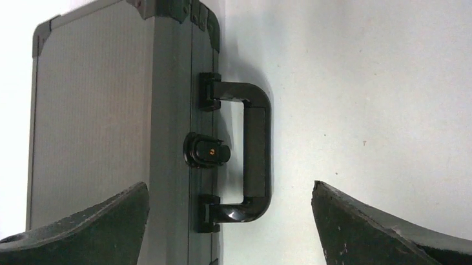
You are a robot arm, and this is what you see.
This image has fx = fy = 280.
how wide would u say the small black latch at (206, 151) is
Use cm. Roughly 3.0 cm.
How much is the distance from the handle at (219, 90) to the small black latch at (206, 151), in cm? Roughly 6.1 cm.
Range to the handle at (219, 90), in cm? Roughly 26.8 cm.
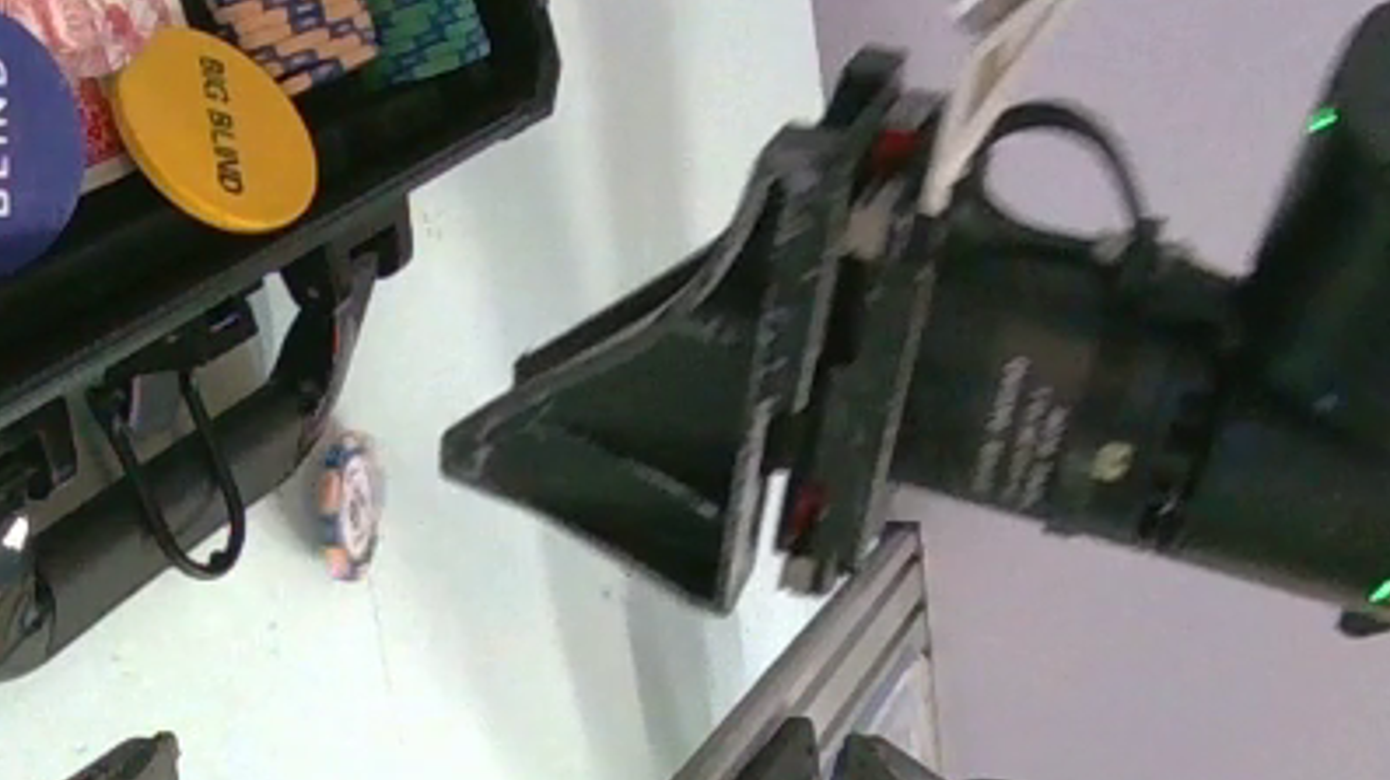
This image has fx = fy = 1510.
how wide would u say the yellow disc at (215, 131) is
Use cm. Roughly 4.5 cm.
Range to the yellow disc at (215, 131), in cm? Roughly 31.1 cm.
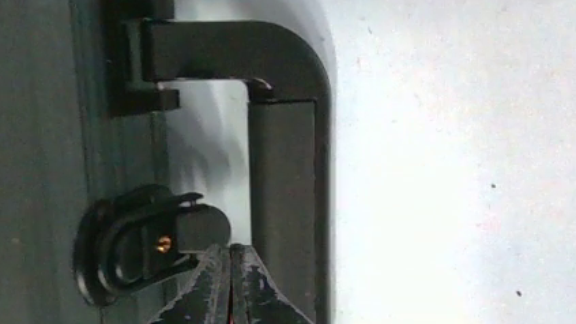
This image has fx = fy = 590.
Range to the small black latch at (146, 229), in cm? Roughly 18.2 cm.
